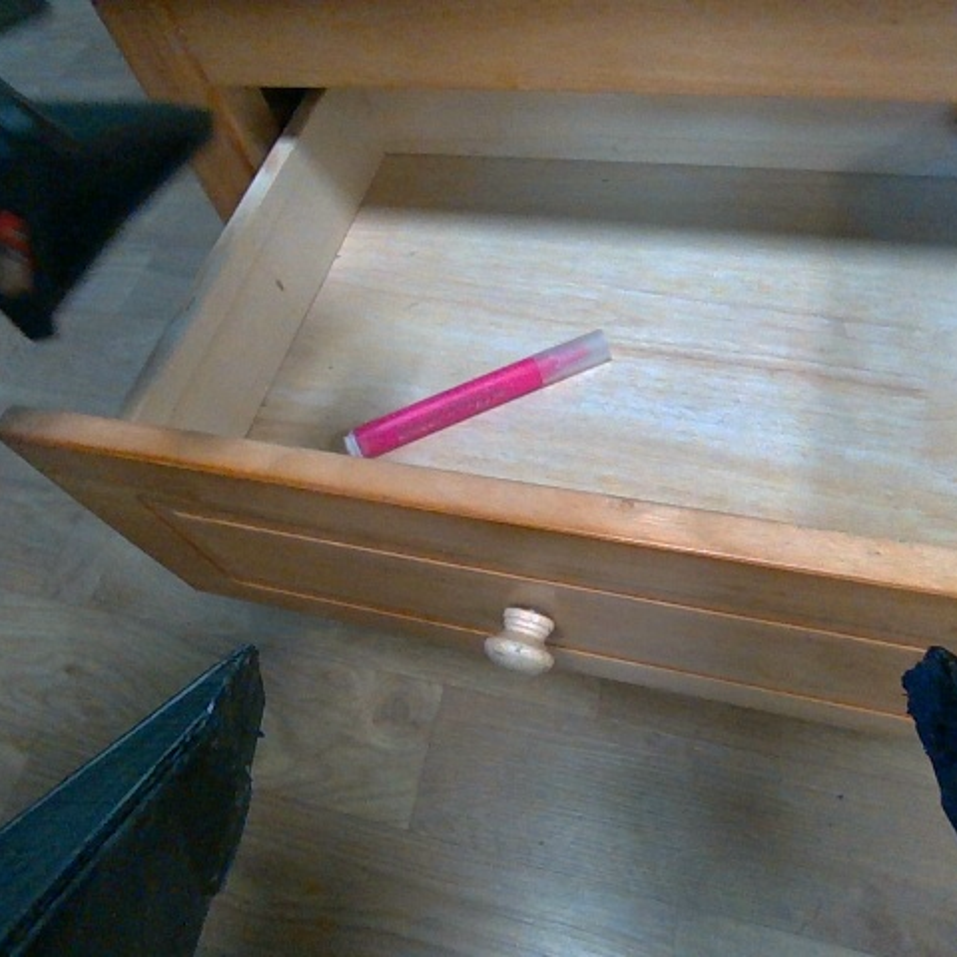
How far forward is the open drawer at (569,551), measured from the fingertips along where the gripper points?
11.3 centimeters

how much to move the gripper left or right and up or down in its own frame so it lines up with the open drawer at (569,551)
right 0.9 centimeters and down 6.0 centimeters

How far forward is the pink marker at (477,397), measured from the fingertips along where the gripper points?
25.6 centimeters

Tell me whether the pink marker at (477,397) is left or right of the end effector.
left

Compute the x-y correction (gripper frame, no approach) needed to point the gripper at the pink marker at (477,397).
left 2.2 centimeters and down 7.5 centimeters

